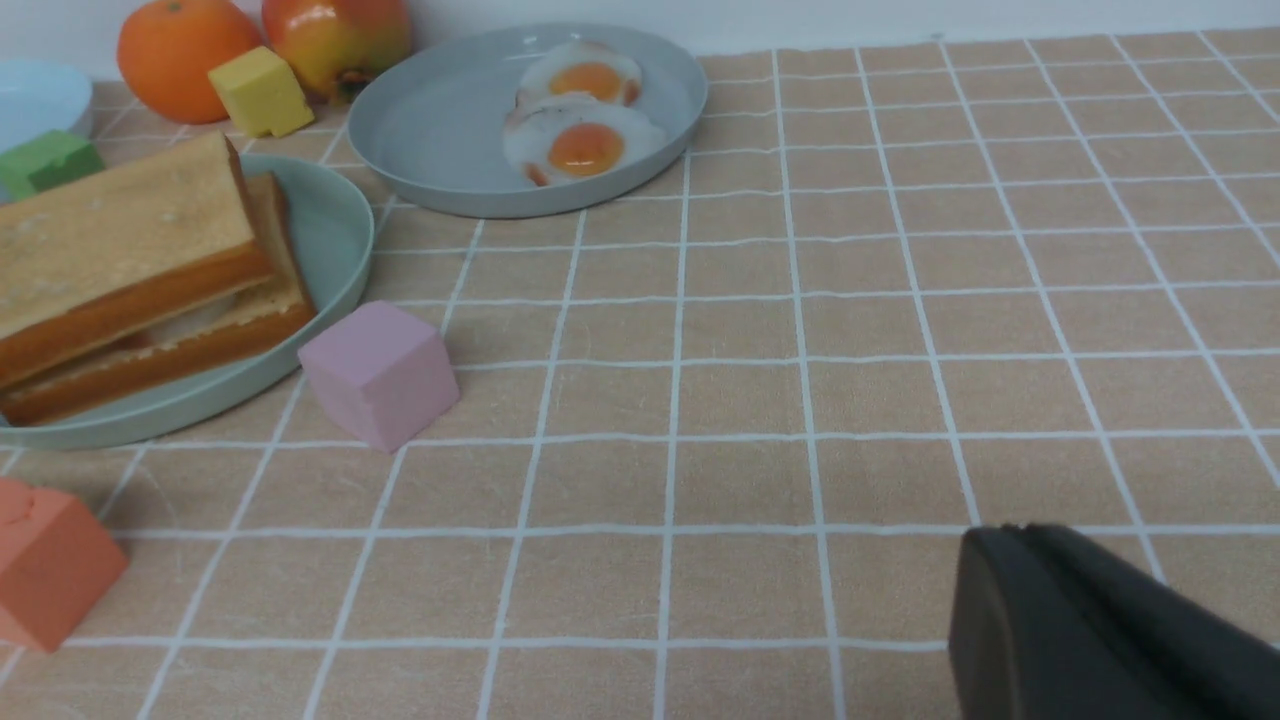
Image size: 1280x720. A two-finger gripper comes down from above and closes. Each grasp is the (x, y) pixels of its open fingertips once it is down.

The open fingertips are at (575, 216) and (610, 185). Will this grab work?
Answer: No

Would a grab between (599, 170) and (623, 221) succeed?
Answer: Yes

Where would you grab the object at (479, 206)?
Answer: [[484, 186], [502, 248]]

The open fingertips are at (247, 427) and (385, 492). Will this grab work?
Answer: No

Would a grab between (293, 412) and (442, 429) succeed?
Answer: Yes

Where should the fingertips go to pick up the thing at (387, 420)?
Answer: [[299, 381], [479, 414]]

